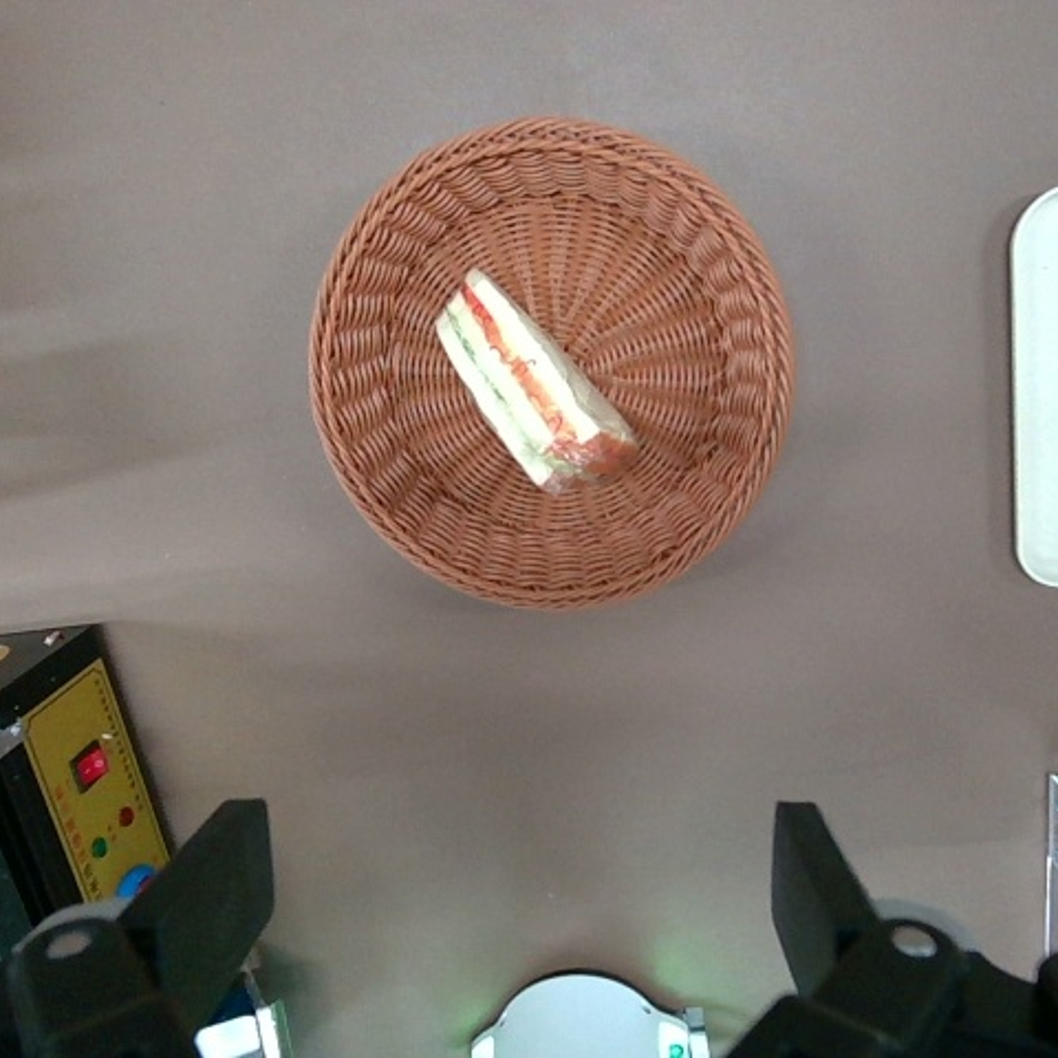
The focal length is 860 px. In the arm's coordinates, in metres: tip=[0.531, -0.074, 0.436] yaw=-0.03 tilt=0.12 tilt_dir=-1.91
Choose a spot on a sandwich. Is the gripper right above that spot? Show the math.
Sandwich: at (532, 391)
Where the gripper would land: (586, 479)
Gap right in the image: about -0.030 m
Gap up in the image: about 0.045 m
Image right, in the arm's axes = (cos(yaw), sin(yaw)) = (cos(-0.03), sin(-0.03)) = (1.000, -0.030)
Image up, in the arm's axes = (-sin(yaw), cos(yaw)) = (0.030, 1.000)
Move = gap right * image right + gap up * image up = -0.030 * (1.000, -0.030) + 0.045 * (0.030, 1.000) = (-0.029, 0.046) m
Goal = tip + move = (0.531, -0.074) + (-0.029, 0.046) = (0.502, -0.028) m
Distance to move = sqrt((-0.029)^2 + 0.046^2) = 0.054 m
Lined up (within 0.02 m)? 0.054 >= 0.02, so no
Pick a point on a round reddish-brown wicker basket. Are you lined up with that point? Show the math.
Round reddish-brown wicker basket: at (400, 472)
Where the gripper would land: (586, 479)
Gap right in the image: about -0.128 m
Gap up in the image: about -0.016 m
Image right, in the arm's axes = (cos(yaw), sin(yaw)) = (cos(-0.03), sin(-0.03)) = (1.000, -0.030)
Image up, in the arm's axes = (-sin(yaw), cos(yaw)) = (0.030, 1.000)
Move = gap right * image right + gap up * image up = -0.128 * (1.000, -0.030) + (-0.016) * (0.030, 1.000) = (-0.128, -0.012) m
Goal = tip + move = (0.531, -0.074) + (-0.128, -0.012) = (0.403, -0.086) m
Distance to move = sqrt((-0.128)^2 + (-0.012)^2) = 0.129 m
Lined up (within 0.02 m)? 0.129 >= 0.02, so no
